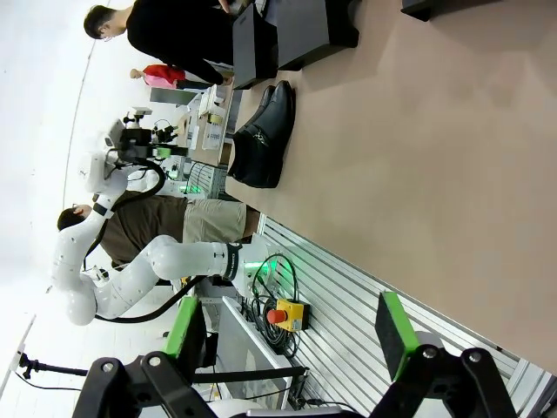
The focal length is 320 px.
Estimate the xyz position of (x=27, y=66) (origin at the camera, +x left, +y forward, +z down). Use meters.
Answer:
(4.013, 3.421, -2.371)

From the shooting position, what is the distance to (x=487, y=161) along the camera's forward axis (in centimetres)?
28.7

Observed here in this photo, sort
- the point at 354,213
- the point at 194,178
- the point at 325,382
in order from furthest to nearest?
1. the point at 194,178
2. the point at 325,382
3. the point at 354,213

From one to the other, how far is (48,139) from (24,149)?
43.2 cm

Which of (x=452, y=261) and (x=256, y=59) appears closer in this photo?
(x=452, y=261)

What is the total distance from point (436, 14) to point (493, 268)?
13.85 inches

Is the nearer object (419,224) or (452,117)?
(452,117)

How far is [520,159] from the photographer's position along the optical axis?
249 mm

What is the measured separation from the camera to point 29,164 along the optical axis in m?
3.710

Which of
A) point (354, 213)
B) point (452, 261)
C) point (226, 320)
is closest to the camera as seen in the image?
point (452, 261)

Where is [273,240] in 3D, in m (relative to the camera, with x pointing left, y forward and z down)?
(0.019, 1.076, 0.087)

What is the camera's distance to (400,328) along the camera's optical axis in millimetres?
107

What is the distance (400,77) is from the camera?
0.418m

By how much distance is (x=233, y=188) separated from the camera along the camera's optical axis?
1095mm

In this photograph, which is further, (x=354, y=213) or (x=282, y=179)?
(x=282, y=179)

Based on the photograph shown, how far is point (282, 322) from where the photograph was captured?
813mm

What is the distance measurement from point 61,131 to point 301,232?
16.367 ft

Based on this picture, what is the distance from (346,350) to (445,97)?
567mm

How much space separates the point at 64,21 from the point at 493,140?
19.421 ft

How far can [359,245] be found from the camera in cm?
47.5

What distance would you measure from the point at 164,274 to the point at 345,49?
2.558ft

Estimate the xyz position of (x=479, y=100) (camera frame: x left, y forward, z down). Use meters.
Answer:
(-0.232, 0.294, -0.133)

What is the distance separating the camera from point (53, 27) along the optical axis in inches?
138.00
